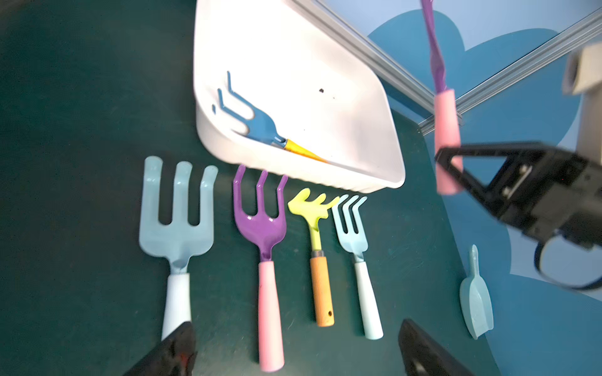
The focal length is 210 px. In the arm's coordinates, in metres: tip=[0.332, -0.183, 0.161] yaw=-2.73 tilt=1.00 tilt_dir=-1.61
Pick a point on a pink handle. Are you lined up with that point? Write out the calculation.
Pink handle: pixel (270, 331)
Spot straight below the gripper: (213, 304)
Gap right in the image ~ 0.054 m
Gap up in the image ~ -0.024 m
Image right, in the arm's axes = (cos(yaw), sin(yaw)) = (cos(-2.73), sin(-2.73)) = (-0.916, -0.400)
Image up, in the arm's axes = (-sin(yaw), cos(yaw)) = (0.400, -0.916)
Move = gap right * image right + gap up * image up = 0.054 * (-0.916, -0.400) + (-0.024) * (0.400, -0.916) = (-0.059, 0.000) m
Target = tip + move = (0.332, -0.183) + (-0.059, 0.000) = (0.273, -0.183) m
Length of the move = sqrt((-0.059)**2 + 0.000**2) = 0.059 m
Lined up (within 0.02 m)? 0.059 >= 0.02, so no
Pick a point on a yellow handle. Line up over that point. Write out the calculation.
Yellow handle: pixel (323, 299)
Spot straight below the gripper: (213, 304)
Gap right in the image ~ 0.125 m
Gap up in the image ~ 0.002 m
Image right, in the arm's axes = (cos(yaw), sin(yaw)) = (cos(-2.73), sin(-2.73)) = (-0.916, -0.400)
Image up, in the arm's axes = (-sin(yaw), cos(yaw)) = (0.400, -0.916)
Move = gap right * image right + gap up * image up = 0.125 * (-0.916, -0.400) + 0.002 * (0.400, -0.916) = (-0.114, -0.052) m
Target = tip + move = (0.332, -0.183) + (-0.114, -0.052) = (0.218, -0.235) m
Length of the move = sqrt((-0.114)**2 + (-0.052)**2) = 0.125 m
Lined up to begin with (within 0.02 m)? 0.125 >= 0.02, so no
